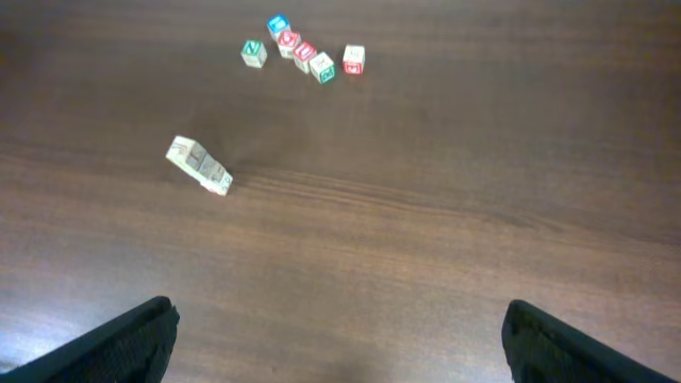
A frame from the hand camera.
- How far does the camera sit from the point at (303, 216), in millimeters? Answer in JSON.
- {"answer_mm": 498}
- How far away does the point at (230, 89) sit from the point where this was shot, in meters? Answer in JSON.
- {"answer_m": 0.589}
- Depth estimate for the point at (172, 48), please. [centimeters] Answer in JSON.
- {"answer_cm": 63.6}
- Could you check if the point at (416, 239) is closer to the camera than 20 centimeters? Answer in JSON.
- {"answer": false}
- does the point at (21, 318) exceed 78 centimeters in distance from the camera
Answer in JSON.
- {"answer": false}
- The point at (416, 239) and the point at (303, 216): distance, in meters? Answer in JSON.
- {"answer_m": 0.161}
